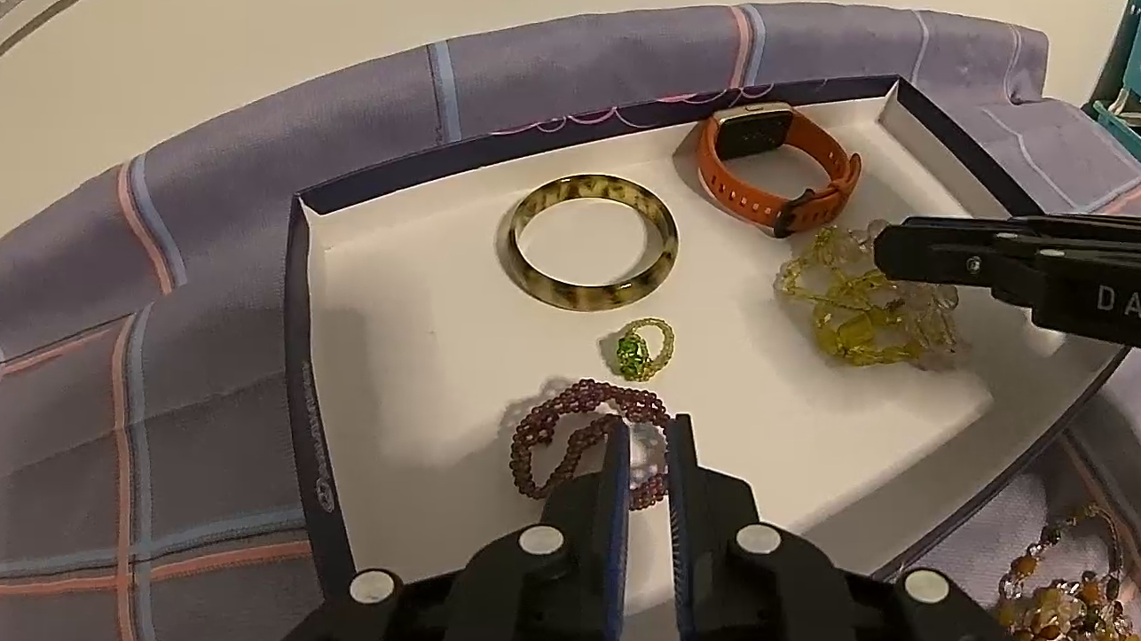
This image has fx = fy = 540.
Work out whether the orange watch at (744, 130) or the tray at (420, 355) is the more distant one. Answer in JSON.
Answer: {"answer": "orange watch"}
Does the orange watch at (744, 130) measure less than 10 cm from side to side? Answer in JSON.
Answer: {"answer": true}
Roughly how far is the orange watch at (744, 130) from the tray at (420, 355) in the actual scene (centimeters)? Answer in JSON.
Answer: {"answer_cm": 16.3}
